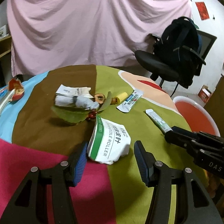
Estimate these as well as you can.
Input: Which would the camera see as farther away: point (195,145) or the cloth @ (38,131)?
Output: The cloth @ (38,131)
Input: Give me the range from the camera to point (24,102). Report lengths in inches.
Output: 6.2 inches
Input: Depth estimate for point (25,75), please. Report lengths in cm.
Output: 76.9 centimeters
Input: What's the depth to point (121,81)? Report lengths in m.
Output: 0.249 meters
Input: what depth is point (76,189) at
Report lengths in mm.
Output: 84 millimeters
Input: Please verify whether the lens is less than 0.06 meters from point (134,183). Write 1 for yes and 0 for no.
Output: 0
